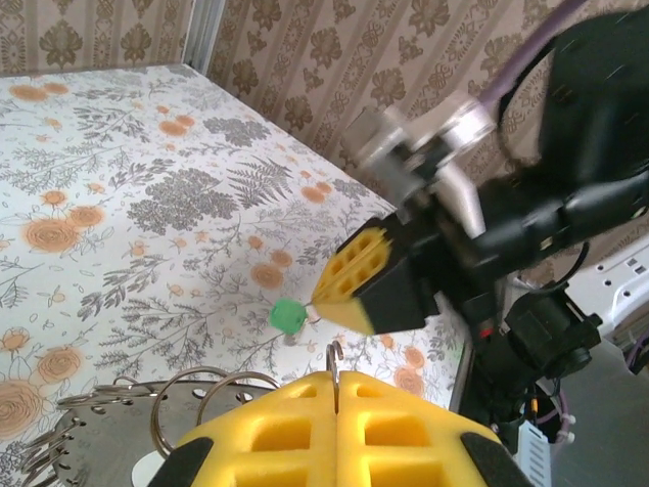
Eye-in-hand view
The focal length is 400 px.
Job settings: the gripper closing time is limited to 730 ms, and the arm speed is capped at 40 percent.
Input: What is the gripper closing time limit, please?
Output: 730 ms
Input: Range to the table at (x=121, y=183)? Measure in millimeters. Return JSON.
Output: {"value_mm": 479}
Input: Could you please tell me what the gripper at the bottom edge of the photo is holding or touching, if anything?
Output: It appears to be holding a small metal hook or loop between its yellow fingers.
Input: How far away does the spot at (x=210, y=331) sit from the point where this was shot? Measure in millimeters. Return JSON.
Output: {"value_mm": 385}
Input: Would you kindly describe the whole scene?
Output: A black robot arm with a yellow gripper reaches in from the right over a surface covered in a floral print. Another yellow gripper is in the foreground, next to a cluster of metal rings on a grey item. Patterned wallpaper covers the wall behind.
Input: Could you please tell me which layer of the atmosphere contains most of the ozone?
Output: The stratosphere
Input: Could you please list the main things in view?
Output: Two yellow grippers, a black robot arm, metal rings, a small green object, a floral-covered surface, patterned wallpaper
